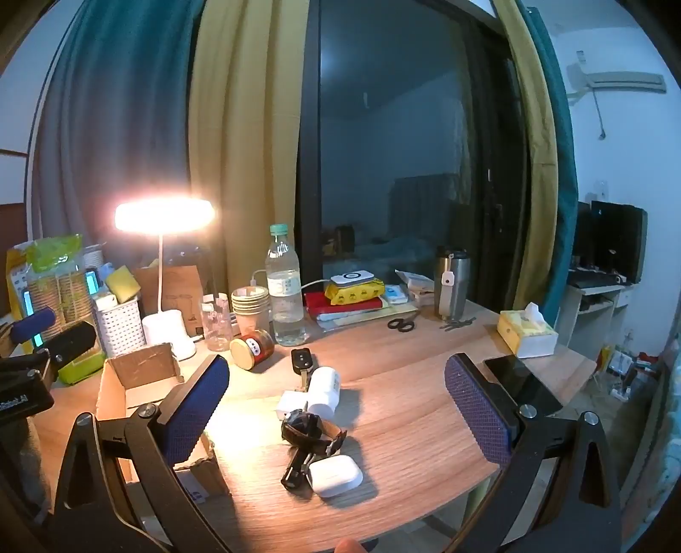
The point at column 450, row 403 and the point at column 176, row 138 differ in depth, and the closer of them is the point at column 450, row 403.
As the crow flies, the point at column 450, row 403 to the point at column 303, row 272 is 52.1 cm.
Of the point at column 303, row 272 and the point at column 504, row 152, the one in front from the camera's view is the point at column 303, row 272.
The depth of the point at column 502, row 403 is 6.5 cm.
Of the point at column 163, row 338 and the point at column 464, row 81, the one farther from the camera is the point at column 464, row 81.
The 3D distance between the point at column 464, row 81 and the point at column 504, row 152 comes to 46.7 cm.
